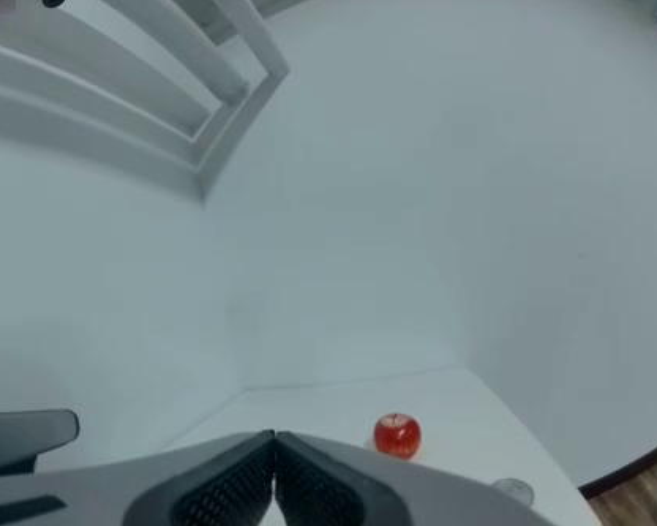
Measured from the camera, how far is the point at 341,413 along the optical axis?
1.751ft

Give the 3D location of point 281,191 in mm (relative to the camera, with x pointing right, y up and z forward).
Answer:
(-164, 264, 870)

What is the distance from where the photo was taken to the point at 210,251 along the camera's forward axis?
2.985ft

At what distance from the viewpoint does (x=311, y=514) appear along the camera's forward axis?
0.194 feet

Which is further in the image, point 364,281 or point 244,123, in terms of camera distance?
point 244,123

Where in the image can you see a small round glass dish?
(512, 493)

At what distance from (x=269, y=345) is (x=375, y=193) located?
64.3 centimetres

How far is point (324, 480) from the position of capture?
59 millimetres

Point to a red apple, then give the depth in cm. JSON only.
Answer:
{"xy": [397, 435], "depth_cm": 32.7}

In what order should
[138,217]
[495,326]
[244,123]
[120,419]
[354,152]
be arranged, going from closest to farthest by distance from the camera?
[120,419] → [138,217] → [495,326] → [354,152] → [244,123]

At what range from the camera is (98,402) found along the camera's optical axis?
0.313 m

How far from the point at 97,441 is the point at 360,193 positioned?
1006 millimetres

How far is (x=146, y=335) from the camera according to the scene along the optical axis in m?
0.508

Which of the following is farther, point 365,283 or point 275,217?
point 275,217

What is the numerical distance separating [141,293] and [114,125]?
60.6 centimetres

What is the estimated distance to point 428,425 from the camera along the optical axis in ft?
1.372

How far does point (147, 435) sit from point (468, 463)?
2.336ft

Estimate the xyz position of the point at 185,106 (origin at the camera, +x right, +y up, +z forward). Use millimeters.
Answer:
(-594, 740, 894)

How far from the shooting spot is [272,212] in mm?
870
